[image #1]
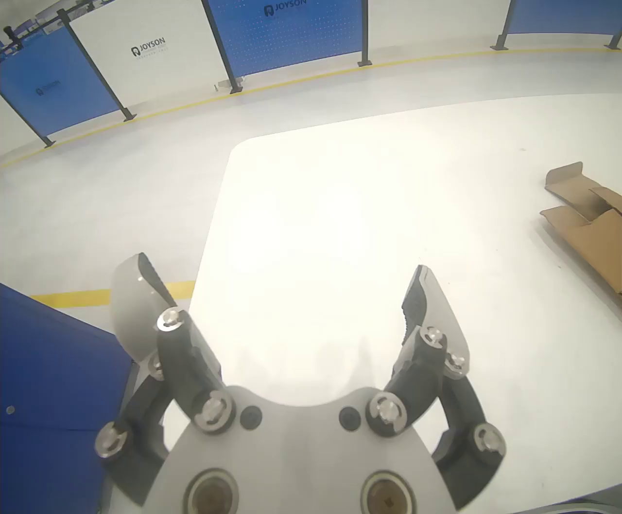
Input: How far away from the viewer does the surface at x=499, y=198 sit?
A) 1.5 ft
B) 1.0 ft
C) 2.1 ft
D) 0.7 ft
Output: B)
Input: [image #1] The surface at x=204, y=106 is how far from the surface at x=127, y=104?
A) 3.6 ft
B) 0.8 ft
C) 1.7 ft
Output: A)
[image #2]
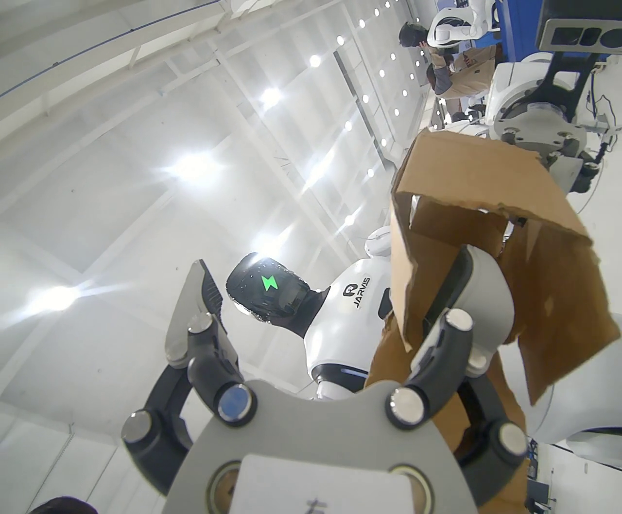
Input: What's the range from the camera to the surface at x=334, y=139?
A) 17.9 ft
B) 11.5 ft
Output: A)
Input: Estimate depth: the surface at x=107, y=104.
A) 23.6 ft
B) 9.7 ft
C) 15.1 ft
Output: B)
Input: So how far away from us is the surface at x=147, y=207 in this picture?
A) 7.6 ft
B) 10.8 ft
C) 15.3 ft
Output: B)
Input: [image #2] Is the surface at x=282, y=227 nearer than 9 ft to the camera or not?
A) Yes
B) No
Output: B)
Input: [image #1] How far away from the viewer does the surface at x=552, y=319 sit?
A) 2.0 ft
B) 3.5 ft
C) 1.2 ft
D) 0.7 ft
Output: D)
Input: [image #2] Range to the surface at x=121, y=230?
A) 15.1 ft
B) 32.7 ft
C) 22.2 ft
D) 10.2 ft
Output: D)
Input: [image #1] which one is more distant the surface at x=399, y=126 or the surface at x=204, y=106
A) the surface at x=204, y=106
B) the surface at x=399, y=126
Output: A)
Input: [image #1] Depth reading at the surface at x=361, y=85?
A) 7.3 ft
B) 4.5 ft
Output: A)
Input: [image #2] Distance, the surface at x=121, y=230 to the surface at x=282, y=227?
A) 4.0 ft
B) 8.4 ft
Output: B)
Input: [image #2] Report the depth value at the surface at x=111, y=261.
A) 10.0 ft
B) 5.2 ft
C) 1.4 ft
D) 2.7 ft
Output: A)
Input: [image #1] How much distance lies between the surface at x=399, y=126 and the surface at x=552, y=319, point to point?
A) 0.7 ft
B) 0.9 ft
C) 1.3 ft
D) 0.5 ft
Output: C)
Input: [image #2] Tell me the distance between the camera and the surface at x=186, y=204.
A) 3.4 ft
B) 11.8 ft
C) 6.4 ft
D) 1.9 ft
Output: B)
